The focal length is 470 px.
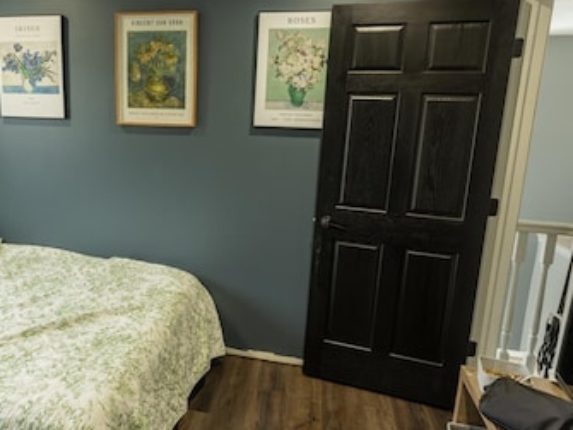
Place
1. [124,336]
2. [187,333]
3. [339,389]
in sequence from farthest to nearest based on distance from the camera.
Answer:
[339,389] → [187,333] → [124,336]

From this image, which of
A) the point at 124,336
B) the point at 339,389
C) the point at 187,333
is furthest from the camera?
the point at 339,389

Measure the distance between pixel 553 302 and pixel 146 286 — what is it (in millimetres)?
2745

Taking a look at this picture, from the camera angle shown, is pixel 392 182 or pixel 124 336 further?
pixel 392 182

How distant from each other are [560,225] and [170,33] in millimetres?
2303

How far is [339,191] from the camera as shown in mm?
2625

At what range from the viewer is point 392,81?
2.46 metres

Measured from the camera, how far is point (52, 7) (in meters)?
2.63

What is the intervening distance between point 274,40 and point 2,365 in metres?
2.09

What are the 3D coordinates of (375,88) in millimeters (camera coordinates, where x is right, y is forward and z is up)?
(419, 2485, 639)

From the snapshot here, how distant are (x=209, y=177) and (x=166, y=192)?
0.29 metres

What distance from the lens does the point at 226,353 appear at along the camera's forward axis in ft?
9.88

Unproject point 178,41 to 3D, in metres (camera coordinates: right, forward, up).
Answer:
(-0.63, 2.63, 1.01)

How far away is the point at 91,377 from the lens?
1.58 metres

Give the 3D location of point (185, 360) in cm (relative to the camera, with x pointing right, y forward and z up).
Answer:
(-51, 228, -72)

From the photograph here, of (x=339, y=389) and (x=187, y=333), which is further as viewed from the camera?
(x=339, y=389)

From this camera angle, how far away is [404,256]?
2.64 m

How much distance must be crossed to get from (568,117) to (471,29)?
3802 mm

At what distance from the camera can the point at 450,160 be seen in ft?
8.25

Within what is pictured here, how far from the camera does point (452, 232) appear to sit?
258 cm

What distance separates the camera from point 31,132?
110 inches

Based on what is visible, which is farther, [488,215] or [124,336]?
[488,215]

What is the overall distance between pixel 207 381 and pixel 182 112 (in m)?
1.59
